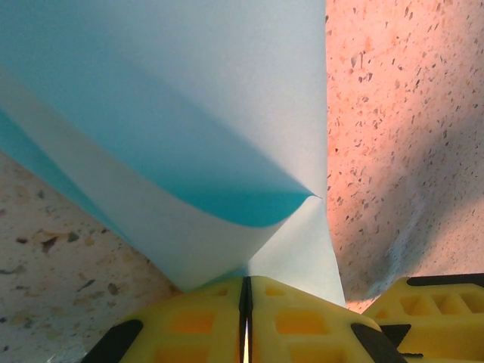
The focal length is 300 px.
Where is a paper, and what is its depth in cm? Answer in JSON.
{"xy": [175, 136], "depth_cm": 6.3}
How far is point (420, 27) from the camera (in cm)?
9.9
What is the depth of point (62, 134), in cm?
5.1
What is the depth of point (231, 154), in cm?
7.3
